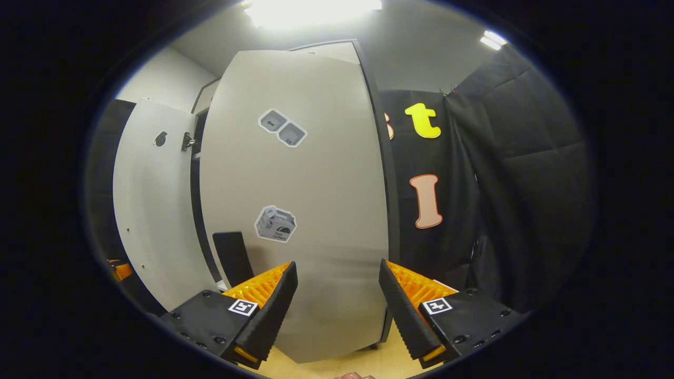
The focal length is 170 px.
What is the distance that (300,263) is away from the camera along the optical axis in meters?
0.228

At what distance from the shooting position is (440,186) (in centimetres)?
74.7

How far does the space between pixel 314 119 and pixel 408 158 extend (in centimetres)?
65.8

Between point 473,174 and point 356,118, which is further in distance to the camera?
point 473,174

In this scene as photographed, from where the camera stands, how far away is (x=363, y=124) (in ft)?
0.767

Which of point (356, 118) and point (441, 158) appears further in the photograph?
point (441, 158)

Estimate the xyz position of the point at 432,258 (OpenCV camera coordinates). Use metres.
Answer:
(0.509, 0.396, 0.746)

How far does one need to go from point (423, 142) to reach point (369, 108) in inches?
26.62

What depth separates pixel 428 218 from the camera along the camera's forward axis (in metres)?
0.744

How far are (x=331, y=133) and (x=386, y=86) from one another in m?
0.931

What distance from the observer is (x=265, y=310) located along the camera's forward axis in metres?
0.066

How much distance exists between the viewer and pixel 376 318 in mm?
232

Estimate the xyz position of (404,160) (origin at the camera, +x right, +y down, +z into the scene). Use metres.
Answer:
(0.325, -0.181, 0.760)

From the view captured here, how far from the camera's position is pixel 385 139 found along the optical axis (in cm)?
23.6

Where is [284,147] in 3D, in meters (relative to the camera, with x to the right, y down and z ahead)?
(-0.077, -0.076, 0.227)

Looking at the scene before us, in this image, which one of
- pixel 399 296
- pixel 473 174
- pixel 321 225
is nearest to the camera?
pixel 399 296

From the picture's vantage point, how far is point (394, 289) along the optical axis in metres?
0.099

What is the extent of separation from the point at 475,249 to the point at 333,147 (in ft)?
3.272

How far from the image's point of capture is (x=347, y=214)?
0.232 metres

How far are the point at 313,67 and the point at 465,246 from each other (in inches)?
42.41

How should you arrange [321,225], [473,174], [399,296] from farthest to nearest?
[473,174] > [321,225] > [399,296]

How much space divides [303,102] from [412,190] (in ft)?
2.241
